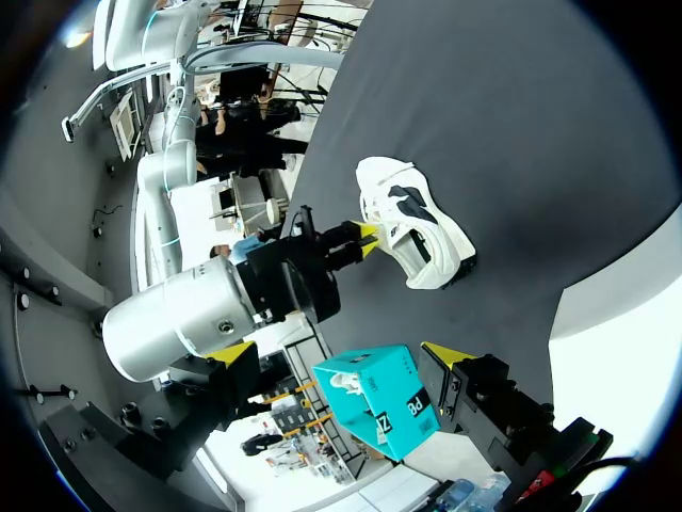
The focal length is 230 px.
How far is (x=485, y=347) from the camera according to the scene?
320mm

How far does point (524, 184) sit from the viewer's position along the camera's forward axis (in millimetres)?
211

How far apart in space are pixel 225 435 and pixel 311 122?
4.253 meters

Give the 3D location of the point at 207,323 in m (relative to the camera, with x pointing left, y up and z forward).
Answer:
(0.126, -0.060, 0.184)

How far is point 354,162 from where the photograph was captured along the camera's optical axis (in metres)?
0.512

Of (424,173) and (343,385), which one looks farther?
(343,385)

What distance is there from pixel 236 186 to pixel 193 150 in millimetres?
3178

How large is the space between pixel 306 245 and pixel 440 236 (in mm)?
194

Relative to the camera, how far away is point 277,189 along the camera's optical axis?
11.493ft

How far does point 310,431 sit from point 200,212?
381.8 centimetres

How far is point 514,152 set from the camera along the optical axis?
0.208 m

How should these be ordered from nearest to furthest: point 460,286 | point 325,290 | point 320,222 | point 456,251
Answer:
point 325,290 < point 456,251 < point 460,286 < point 320,222

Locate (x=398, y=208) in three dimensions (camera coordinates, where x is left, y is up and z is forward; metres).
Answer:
(-0.091, 0.082, 0.334)

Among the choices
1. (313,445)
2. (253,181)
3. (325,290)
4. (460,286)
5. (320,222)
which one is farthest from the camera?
(253,181)

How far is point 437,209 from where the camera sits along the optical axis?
35.0 centimetres

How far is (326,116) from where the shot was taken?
550 mm

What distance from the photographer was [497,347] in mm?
298

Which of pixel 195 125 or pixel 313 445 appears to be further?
pixel 313 445

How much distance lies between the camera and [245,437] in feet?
7.607

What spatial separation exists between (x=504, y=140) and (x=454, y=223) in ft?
0.531

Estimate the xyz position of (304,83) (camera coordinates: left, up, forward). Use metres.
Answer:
(0.402, 2.049, 1.981)

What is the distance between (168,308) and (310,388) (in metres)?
3.433

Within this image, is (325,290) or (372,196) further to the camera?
(372,196)
